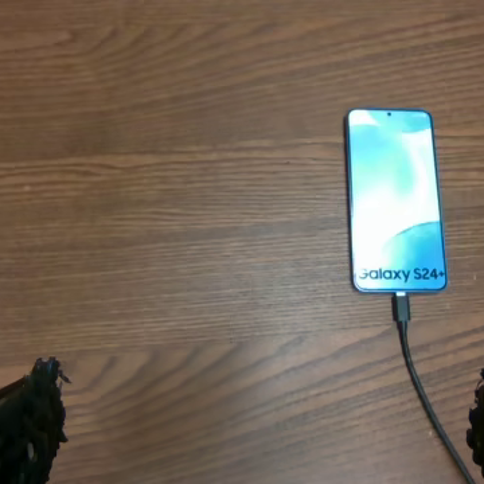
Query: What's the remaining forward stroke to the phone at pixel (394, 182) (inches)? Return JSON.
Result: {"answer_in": 10.9}
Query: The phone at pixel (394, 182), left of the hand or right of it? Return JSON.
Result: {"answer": "right"}
